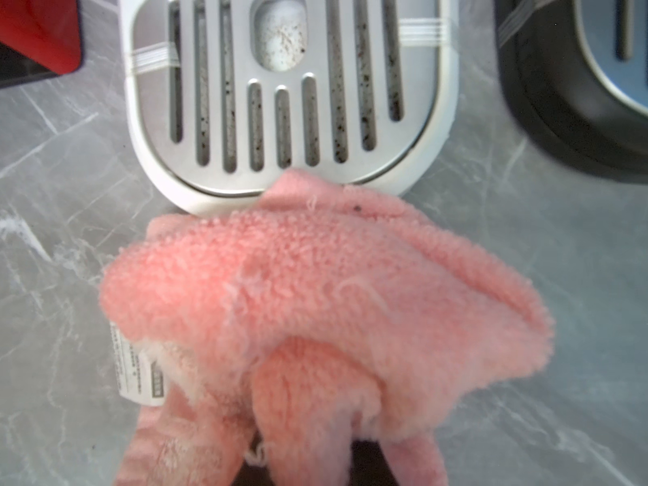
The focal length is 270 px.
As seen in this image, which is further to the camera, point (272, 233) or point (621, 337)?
point (621, 337)

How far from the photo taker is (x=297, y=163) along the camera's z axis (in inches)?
3.81

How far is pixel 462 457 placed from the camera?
109mm

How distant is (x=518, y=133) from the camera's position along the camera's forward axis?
11.0 centimetres

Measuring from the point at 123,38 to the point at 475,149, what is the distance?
14.2 cm

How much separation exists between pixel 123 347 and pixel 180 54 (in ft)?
0.362

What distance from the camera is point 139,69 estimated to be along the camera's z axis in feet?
0.321

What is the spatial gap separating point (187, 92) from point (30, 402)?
14.1 cm

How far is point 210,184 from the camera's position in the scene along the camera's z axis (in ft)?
0.318

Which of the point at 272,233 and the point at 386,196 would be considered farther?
the point at 386,196

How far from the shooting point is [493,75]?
0.111 metres

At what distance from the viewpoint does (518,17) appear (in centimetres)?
9.9

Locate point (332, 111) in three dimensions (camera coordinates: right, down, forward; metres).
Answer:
(0.003, -0.045, 0.099)

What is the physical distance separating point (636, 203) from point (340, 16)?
13.0cm

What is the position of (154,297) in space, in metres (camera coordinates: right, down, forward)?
(-0.045, 0.013, 0.071)

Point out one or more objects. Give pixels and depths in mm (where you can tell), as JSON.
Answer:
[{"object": "pink cloth", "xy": [314, 295]}, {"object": "drip tray", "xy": [183, 199], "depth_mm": 97}]

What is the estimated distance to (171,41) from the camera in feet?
0.321

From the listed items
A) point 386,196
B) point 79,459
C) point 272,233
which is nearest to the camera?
point 272,233
